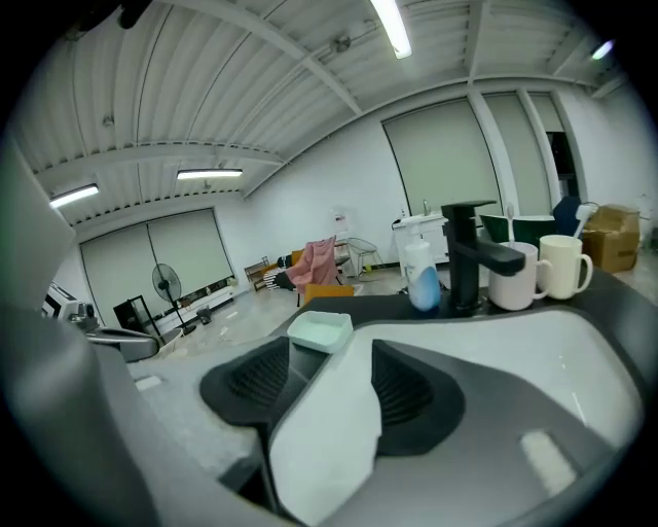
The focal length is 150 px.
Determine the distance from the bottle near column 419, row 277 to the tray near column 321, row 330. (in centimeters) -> 21.2 cm
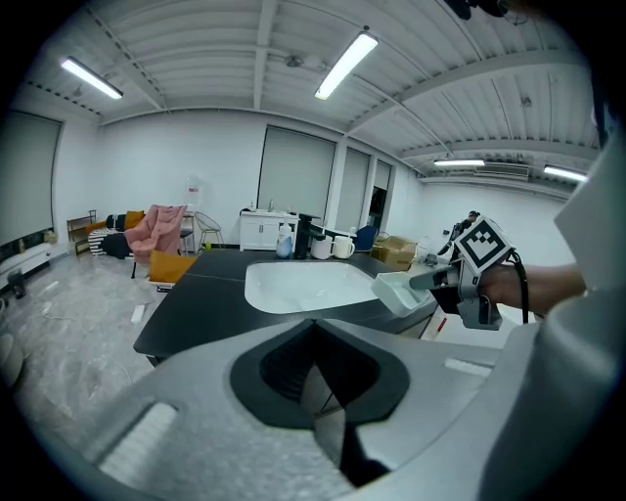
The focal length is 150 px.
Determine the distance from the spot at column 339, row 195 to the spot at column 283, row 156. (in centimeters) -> 151.7 cm
